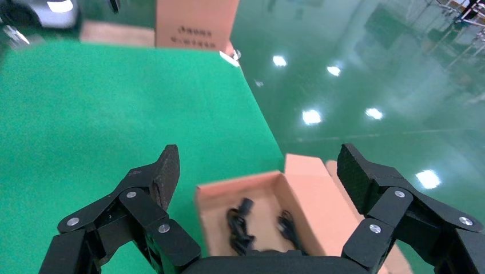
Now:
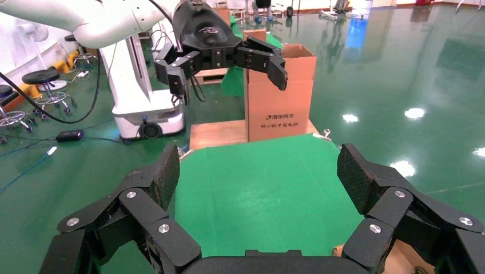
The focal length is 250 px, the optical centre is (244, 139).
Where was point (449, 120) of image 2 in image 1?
[359, 77]
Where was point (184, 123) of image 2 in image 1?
[77, 18]
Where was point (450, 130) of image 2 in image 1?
[357, 87]
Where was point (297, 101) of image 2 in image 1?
[218, 18]
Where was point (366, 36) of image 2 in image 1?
out of view
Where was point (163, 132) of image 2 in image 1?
[42, 22]
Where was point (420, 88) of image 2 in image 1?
[345, 42]
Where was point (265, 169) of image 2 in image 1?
[144, 82]
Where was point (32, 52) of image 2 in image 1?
out of view
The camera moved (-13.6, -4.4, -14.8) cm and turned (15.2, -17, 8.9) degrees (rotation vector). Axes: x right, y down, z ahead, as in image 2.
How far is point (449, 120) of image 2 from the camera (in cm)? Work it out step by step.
In image 1: (359, 77)
Lens distortion: small
Corrected for the turn = (359, 77) rotated by (-15.2, 17, -8.9) degrees = (450, 113)
Disparity in y = 113 - 120 = -7 px, too small to triangulate
Estimated depth ≈ 236.1 cm
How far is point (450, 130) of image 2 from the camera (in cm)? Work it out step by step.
In image 1: (357, 87)
Lens distortion: small
Corrected for the turn = (357, 87) rotated by (-15.2, 17, -8.9) degrees = (451, 125)
Disparity in y = 125 - 130 = -5 px, too small to triangulate
Estimated depth ≈ 222.1 cm
